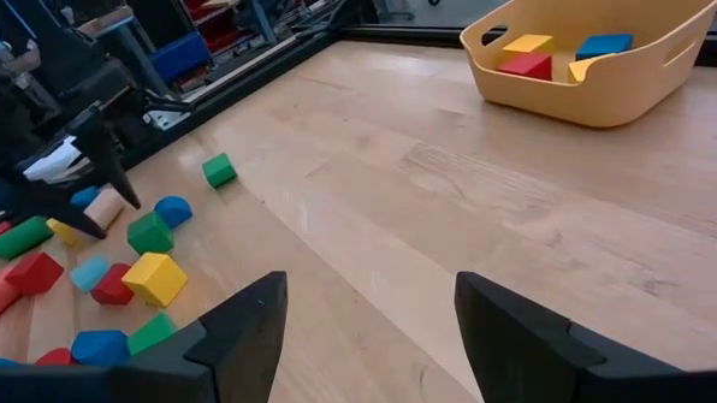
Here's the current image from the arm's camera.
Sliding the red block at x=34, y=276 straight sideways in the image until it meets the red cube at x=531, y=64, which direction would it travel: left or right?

right

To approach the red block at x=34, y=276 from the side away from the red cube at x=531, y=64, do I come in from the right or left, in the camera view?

left

